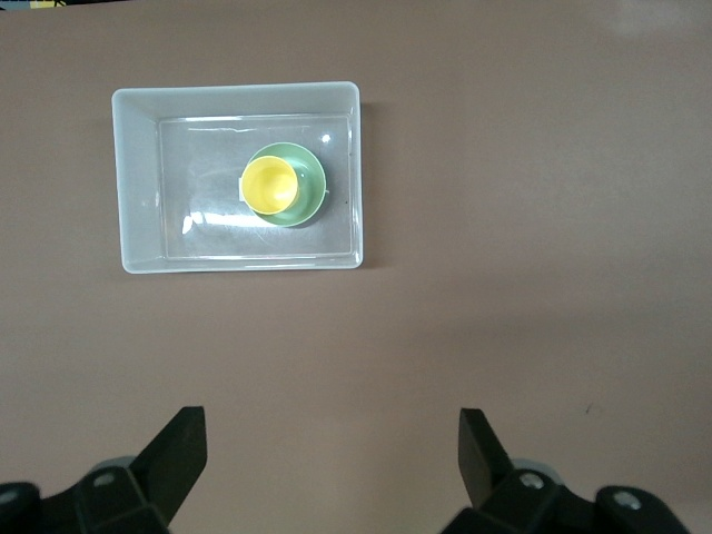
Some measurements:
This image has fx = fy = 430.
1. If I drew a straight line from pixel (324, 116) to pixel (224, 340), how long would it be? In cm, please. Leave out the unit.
38.0
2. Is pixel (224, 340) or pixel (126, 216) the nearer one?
pixel (126, 216)
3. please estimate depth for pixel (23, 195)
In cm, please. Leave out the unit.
65.8
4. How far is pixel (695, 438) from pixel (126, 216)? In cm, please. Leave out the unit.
92.8
